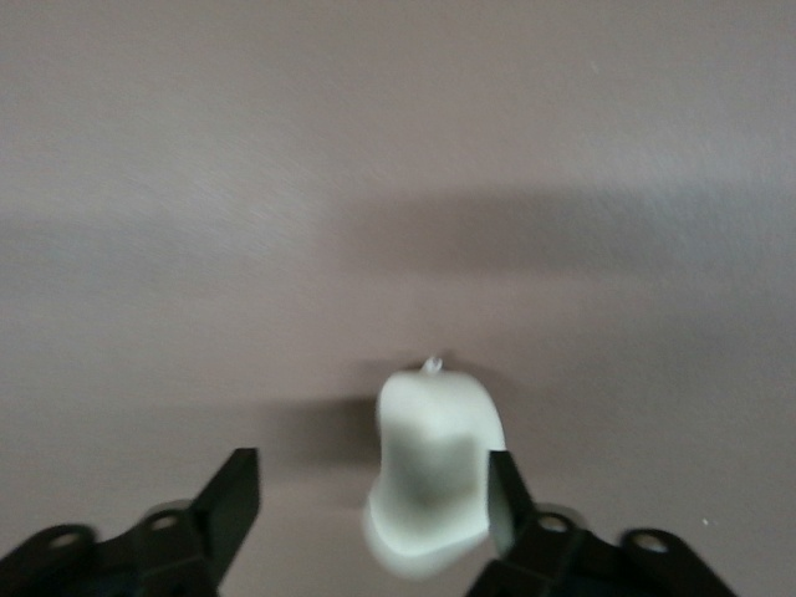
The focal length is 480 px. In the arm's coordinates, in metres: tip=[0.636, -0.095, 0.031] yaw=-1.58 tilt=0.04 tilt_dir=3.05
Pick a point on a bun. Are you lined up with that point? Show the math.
Bun: pixel (435, 465)
Spot straight below the gripper: (374, 464)
Offset right in the picture ≈ 0.022 m
Offset up in the picture ≈ 0.006 m
Picture right, in the arm's axes = (cos(yaw), sin(yaw)) = (cos(-1.58), sin(-1.58)) = (-0.009, -1.000)
Picture up, in the arm's axes = (-sin(yaw), cos(yaw)) = (1.000, -0.009)
Move = offset right · picture right + offset up · picture up = 0.022 · (-0.009, -1.000) + 0.006 · (1.000, -0.009) = (0.006, -0.022) m
Goal = tip + move = (0.636, -0.095) + (0.006, -0.022) = (0.642, -0.117) m
Length of the move = √(0.006² + (-0.022)²) = 0.023 m
Lined up (within 0.02 m)? 0.023 ≥ 0.02, so no
